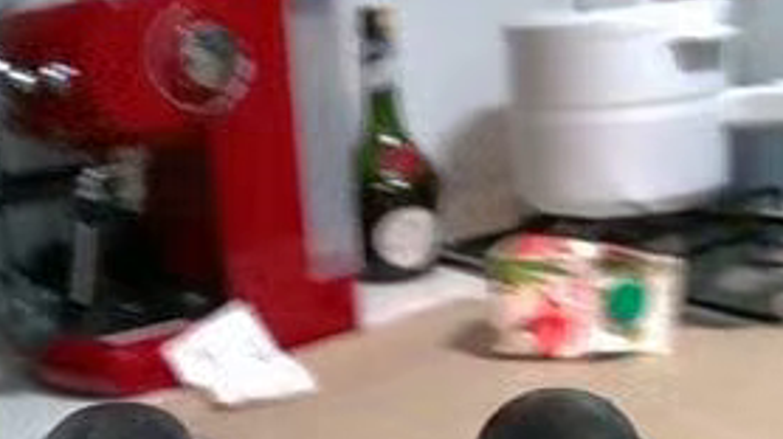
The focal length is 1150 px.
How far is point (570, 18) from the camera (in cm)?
90.6
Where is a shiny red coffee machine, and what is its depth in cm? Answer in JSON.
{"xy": [192, 83], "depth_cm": 75.1}
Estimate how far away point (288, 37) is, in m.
0.779
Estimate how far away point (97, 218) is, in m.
0.801
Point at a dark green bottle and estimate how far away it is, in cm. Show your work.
Pixel: (401, 187)
Endpoints: (381, 10), (407, 276)
Size in the image = √((407 - 381)² + (276 - 10)²) = 267 px
Physical size ≈ 22.4 cm
Distance from the camera = focal length · physical size / size in the image = 1150 · 22.4 / 267 = 96.5 cm
